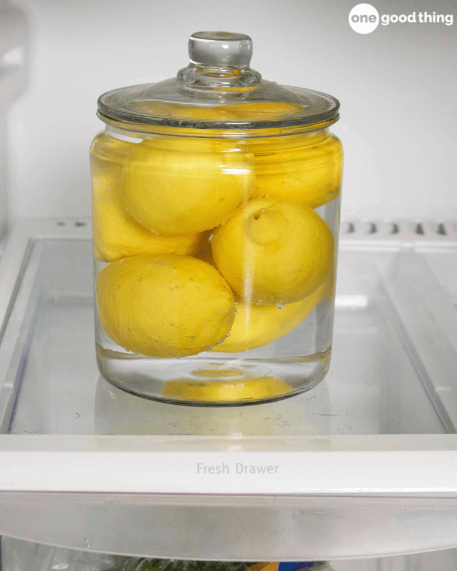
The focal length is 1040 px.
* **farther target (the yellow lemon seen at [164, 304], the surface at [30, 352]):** the surface at [30, 352]
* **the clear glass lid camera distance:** 61.9cm
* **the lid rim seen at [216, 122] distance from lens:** 57.7cm
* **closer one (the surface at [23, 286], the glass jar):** the glass jar
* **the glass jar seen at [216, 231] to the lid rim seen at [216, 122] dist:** 7.2cm
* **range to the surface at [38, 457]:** 57.8cm
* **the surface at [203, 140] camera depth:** 59.4cm
